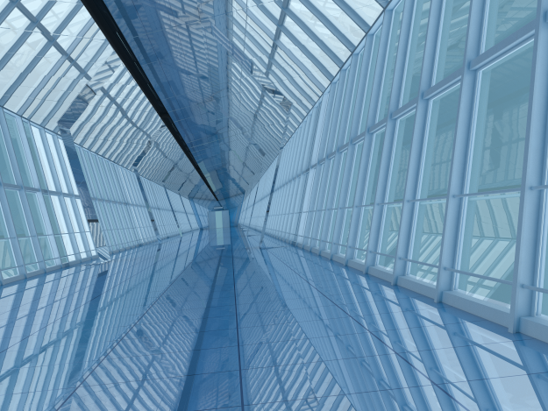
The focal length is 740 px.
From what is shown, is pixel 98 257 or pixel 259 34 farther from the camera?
pixel 98 257

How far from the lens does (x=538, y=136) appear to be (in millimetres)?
5731

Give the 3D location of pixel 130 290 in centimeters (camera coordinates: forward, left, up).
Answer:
(1255, 223, -123)

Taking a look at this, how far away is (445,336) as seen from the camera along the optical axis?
580 cm

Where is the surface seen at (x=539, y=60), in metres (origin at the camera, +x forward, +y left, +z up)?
(5.74, -2.07, 1.08)

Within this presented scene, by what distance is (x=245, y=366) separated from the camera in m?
5.37

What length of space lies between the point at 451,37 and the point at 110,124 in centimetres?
1354

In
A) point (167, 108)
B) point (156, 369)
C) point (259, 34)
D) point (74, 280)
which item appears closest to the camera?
point (156, 369)

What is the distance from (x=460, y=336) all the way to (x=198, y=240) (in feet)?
123

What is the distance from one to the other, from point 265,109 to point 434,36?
14.0 metres

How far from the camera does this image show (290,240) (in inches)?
951

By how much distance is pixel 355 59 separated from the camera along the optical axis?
58.4 ft

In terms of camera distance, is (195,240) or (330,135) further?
(195,240)

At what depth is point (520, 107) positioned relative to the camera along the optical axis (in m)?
28.9

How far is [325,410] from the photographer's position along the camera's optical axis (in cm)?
406

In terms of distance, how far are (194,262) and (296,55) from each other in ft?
20.0

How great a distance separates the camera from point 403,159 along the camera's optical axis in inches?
901

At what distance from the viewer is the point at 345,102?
17.7 meters

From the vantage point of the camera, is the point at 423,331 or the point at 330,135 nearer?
the point at 423,331

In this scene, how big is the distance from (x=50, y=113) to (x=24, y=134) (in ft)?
7.16

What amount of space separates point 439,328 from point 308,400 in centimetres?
217

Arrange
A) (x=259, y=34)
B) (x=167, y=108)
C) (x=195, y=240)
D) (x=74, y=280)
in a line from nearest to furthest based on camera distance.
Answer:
(x=259, y=34) → (x=74, y=280) → (x=167, y=108) → (x=195, y=240)

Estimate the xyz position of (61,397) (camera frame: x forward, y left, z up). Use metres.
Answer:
(4.95, 1.25, -1.06)
